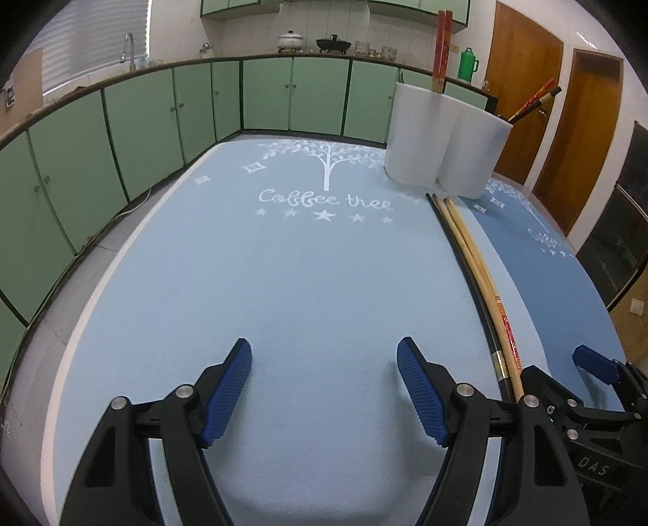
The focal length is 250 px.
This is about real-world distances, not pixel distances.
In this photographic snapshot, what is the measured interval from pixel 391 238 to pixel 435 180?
0.506ft

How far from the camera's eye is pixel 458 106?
0.20 metres

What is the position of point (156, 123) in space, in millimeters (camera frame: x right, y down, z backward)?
(-959, -874, -982)

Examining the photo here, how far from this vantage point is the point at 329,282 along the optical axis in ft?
0.54

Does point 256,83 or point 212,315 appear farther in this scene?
point 256,83

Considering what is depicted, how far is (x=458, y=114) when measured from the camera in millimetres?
204

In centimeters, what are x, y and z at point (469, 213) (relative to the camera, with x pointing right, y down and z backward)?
(17.4, -7.5, -25.5)

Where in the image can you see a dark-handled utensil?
[535, 104]

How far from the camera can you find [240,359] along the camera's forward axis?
0.341 feet

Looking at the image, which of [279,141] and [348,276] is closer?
[348,276]

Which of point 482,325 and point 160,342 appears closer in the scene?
point 160,342

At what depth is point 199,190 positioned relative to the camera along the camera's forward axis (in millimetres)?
235

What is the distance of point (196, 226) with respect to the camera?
0.637ft

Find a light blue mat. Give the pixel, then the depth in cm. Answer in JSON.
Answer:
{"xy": [243, 283], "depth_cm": 15.8}

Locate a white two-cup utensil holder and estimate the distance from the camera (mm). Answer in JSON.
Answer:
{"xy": [444, 142], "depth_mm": 235}

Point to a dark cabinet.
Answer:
[624, 227]

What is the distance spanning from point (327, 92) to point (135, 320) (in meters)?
2.11

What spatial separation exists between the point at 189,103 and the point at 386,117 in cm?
148.3

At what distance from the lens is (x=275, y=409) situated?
4.22 inches

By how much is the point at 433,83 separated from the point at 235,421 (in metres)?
0.32

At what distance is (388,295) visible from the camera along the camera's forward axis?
16.2cm
